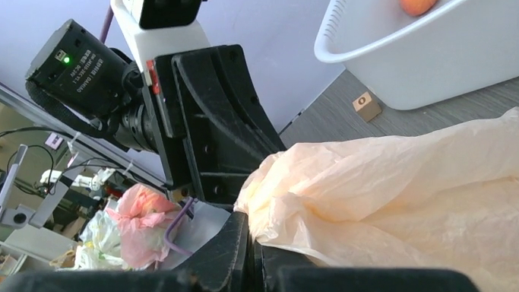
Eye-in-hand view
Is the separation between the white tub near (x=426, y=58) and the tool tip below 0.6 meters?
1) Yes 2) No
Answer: 1
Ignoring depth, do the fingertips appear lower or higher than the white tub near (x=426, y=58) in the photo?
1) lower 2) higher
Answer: 1
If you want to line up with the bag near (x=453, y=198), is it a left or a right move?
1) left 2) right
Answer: 2
